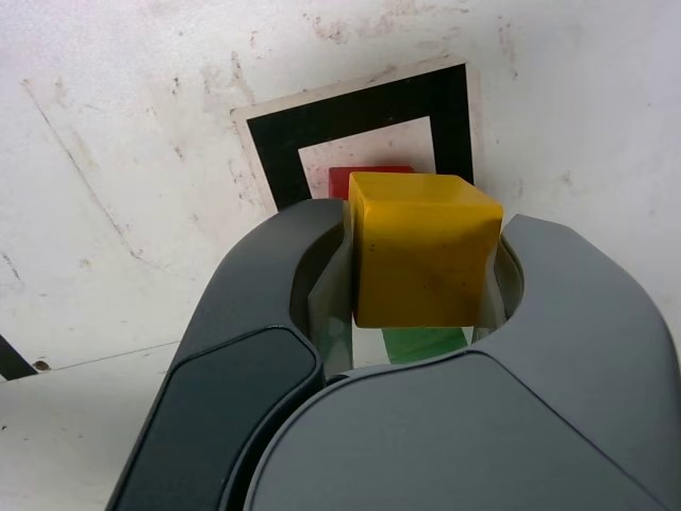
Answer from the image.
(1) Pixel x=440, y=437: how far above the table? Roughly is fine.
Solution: Its height is 0.15 m.
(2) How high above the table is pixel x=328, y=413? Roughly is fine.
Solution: Its height is 0.15 m.
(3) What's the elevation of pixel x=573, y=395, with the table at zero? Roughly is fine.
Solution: It's 0.15 m up.
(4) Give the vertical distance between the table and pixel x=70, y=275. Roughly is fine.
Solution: Its height is 0.00 m.
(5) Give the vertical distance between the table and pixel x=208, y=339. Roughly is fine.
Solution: Its height is 0.13 m.
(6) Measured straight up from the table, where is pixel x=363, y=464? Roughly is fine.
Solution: It's 0.16 m up.
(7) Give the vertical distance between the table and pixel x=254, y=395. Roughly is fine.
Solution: It's 0.14 m up.
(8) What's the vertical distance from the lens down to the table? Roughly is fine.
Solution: It's 0.19 m up.
